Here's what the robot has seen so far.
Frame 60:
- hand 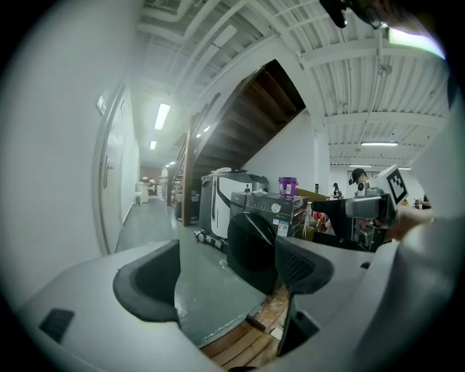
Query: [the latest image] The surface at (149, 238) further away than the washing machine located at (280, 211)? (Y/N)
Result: Y
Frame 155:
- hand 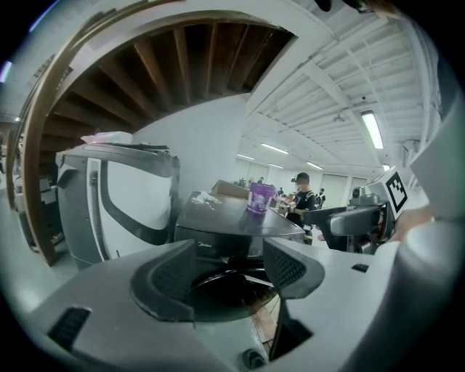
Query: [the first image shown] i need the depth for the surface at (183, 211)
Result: 207 cm
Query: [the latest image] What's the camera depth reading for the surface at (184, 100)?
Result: 121 cm
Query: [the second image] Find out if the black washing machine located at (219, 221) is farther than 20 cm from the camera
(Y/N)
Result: Y
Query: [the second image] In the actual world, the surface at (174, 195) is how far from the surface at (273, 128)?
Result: 301 cm
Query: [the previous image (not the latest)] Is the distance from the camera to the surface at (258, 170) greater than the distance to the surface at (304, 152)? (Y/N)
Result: Y
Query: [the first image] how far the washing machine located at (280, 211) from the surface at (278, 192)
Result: 150 cm
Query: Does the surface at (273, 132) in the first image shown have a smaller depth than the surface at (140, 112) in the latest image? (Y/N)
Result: N
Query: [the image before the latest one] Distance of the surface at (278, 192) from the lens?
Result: 203 cm
